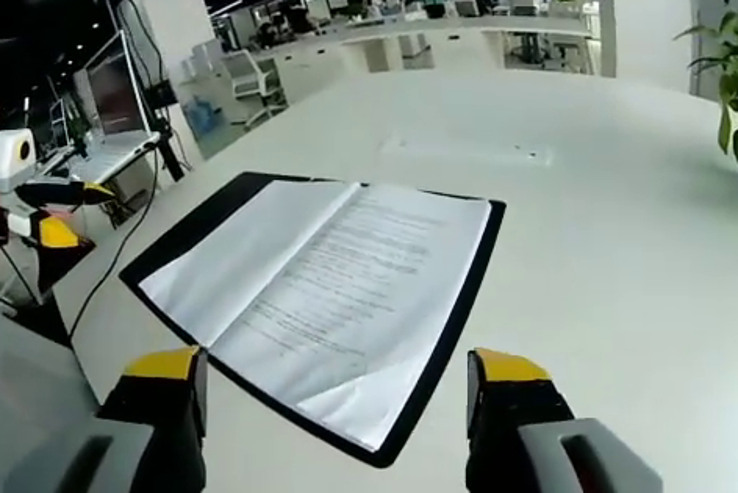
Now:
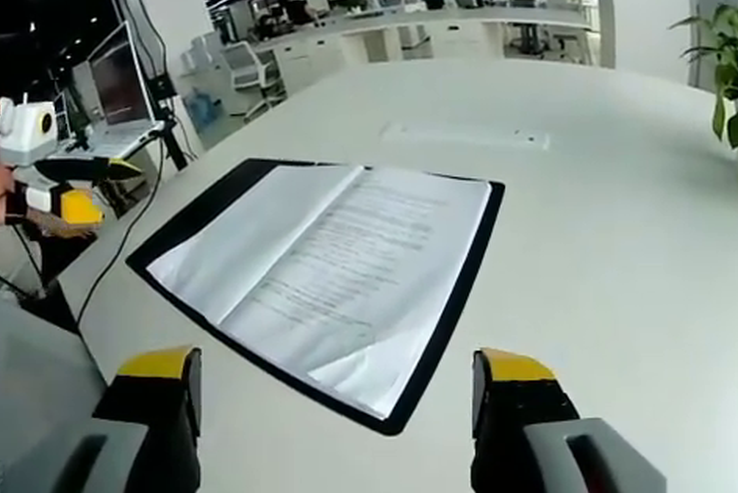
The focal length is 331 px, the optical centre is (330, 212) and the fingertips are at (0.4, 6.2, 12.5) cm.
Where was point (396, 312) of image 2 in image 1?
[390, 340]
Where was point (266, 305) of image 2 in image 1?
[257, 330]
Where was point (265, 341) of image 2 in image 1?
[255, 367]
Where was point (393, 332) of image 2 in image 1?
[385, 363]
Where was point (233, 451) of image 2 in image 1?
[224, 477]
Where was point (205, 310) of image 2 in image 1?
[196, 332]
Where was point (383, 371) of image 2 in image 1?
[375, 403]
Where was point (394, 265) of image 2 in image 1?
[389, 290]
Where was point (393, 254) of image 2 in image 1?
[388, 278]
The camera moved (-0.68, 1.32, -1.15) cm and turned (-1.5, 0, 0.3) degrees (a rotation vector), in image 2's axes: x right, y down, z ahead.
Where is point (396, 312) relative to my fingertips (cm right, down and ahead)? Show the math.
In image 1: (390, 340)
Lens distortion: too large to triangulate
Depth ≈ 26.3 cm
Right of the camera ≈ 5.5 cm
Down from the camera ≈ 8.3 cm
Offset = (right, down, depth) - fingertips = (5.5, 8.3, 26.3) - (0.4, 6.2, 12.5) = (5.1, 2.1, 13.8) cm
Is that point where the fingertips would close? no
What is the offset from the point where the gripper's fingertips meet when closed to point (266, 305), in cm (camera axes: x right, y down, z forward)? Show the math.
In image 1: (257, 330)
Lens distortion: too large to triangulate
Depth ≈ 30.8 cm
Right of the camera ≈ -6.2 cm
Down from the camera ≈ 9.1 cm
Offset = (right, down, depth) - fingertips = (-6.2, 9.1, 30.8) - (0.4, 6.2, 12.5) = (-6.6, 2.9, 18.3) cm
Is that point where the fingertips would close? no
